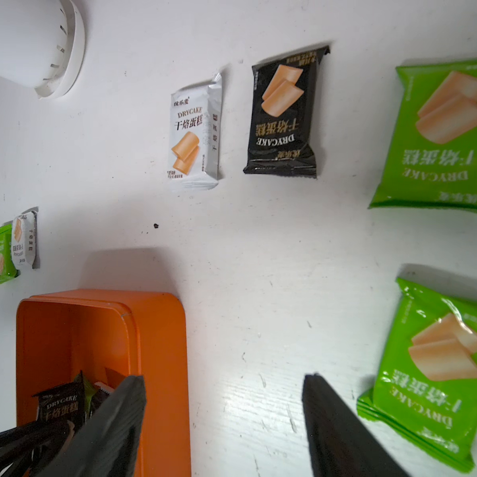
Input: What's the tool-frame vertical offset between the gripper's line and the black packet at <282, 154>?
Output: 53 mm up
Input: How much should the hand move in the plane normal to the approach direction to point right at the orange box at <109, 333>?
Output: 122 mm to the left; 130 mm down
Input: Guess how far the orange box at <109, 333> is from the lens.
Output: 290 mm
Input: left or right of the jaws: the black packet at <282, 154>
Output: right
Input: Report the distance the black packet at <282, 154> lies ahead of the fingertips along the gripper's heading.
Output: 121 mm
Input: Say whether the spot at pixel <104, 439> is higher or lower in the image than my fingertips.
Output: lower
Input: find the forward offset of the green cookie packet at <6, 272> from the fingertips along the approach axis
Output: 273 mm
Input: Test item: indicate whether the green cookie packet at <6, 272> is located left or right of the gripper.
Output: left
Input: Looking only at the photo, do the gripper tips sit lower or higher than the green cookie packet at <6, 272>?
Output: lower
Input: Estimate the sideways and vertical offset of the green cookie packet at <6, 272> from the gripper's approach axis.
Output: 326 mm to the left; 138 mm down
